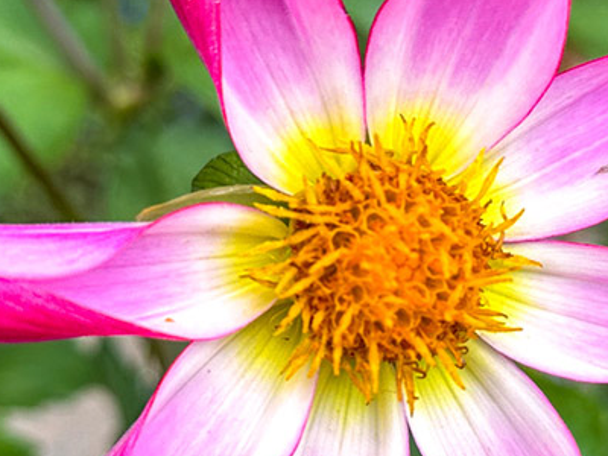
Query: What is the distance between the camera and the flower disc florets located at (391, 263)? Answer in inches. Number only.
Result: 7.4
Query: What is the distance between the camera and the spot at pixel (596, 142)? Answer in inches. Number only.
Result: 7.3
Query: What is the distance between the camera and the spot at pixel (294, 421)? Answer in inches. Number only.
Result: 7.3
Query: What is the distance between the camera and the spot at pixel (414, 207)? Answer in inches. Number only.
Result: 7.6
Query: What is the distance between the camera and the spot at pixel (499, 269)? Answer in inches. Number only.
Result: 7.6
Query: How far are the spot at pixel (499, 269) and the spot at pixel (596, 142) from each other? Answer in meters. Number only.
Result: 0.015
